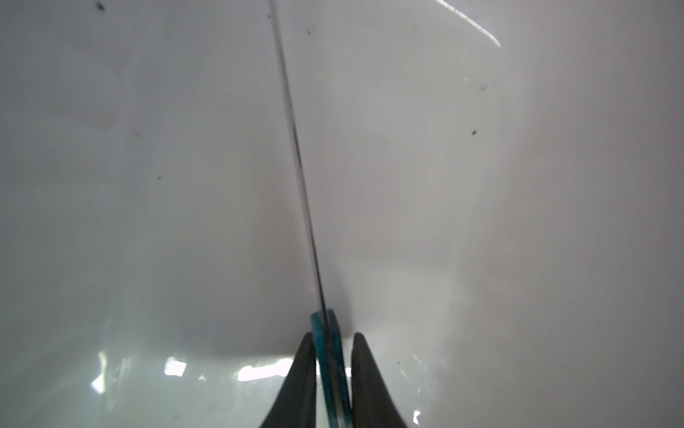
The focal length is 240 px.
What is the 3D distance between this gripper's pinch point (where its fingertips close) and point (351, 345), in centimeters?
1.0

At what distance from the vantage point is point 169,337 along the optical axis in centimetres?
8.4

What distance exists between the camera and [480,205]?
0.335ft

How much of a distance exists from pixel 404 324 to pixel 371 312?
0.057 ft

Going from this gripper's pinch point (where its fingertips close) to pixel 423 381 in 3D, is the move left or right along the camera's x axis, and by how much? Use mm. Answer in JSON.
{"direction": "right", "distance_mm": 42}

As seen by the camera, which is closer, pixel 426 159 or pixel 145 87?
pixel 145 87

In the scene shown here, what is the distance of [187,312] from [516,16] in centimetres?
14.2

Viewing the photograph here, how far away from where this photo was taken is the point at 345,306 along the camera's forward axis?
99mm

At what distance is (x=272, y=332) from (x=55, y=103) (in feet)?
0.294

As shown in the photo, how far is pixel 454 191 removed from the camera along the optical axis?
0.323 ft

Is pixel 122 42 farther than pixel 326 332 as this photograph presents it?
No

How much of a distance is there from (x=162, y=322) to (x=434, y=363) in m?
0.115

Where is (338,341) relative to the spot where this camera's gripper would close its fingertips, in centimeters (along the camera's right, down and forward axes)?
(0.2, -0.3, -0.1)

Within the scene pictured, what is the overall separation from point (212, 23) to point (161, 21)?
0.041 ft

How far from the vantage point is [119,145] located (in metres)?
0.066

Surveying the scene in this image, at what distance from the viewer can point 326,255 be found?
0.093 metres

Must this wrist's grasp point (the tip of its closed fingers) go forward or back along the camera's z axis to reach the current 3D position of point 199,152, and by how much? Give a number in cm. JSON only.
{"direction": "back", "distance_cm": 1.9}

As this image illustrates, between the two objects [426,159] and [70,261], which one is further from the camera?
[426,159]

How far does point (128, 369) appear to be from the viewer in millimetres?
82

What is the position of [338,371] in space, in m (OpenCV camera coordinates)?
(0.001, 0.055, 0.088)

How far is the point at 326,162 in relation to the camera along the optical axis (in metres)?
0.086

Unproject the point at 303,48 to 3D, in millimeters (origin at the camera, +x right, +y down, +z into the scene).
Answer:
(-10, -48, 77)

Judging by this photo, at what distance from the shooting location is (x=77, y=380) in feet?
0.246

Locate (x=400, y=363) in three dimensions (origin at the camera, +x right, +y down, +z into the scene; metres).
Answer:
(0.030, 0.065, 0.110)

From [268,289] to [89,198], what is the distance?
5.7 centimetres
